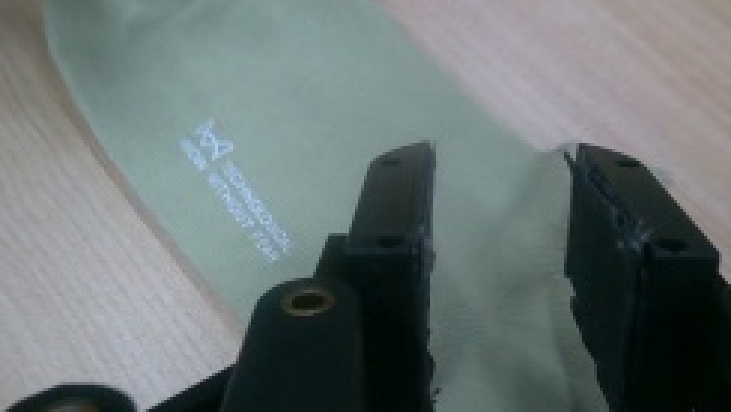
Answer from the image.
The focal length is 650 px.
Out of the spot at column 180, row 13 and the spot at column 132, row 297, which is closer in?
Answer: Comparing the spot at column 180, row 13 and the spot at column 132, row 297, the smaller distance from the camera belongs to the spot at column 132, row 297.
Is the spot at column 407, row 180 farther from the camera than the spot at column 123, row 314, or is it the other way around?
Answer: For the spot at column 407, row 180 versus the spot at column 123, row 314, the deeper object is the spot at column 123, row 314.
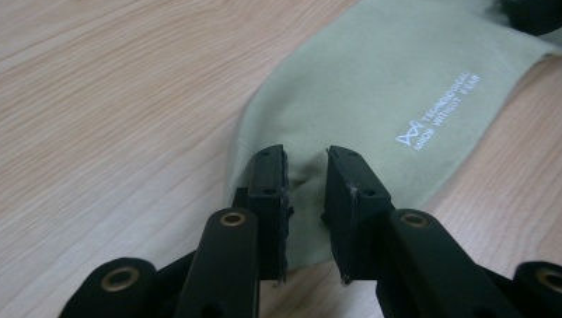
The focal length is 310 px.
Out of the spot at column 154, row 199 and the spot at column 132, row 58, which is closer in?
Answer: Comparing the spot at column 154, row 199 and the spot at column 132, row 58, the smaller distance from the camera belongs to the spot at column 154, row 199.
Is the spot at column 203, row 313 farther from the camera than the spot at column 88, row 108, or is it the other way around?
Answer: For the spot at column 203, row 313 versus the spot at column 88, row 108, the deeper object is the spot at column 88, row 108.
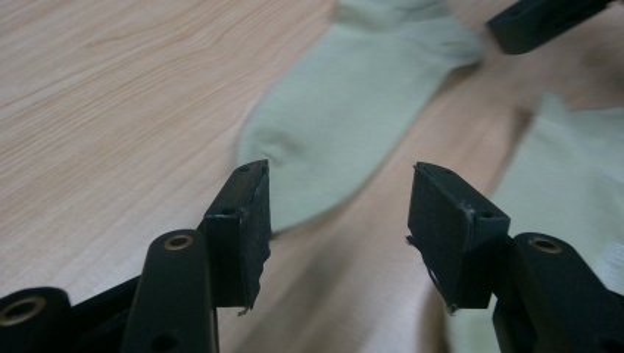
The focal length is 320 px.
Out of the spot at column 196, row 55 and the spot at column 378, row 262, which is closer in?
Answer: Comparing the spot at column 196, row 55 and the spot at column 378, row 262, the smaller distance from the camera belongs to the spot at column 378, row 262.
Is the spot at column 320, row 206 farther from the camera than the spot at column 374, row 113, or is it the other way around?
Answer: For the spot at column 320, row 206 versus the spot at column 374, row 113, the deeper object is the spot at column 374, row 113.
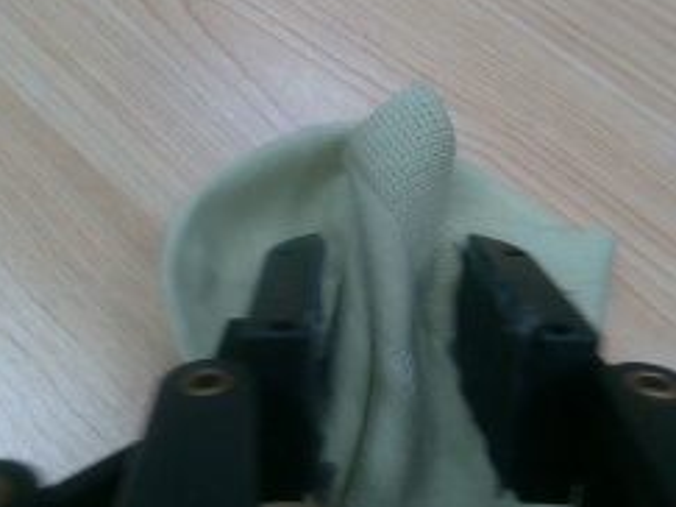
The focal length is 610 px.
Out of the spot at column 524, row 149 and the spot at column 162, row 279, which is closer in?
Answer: Comparing the spot at column 524, row 149 and the spot at column 162, row 279, the smaller distance from the camera belongs to the spot at column 162, row 279.
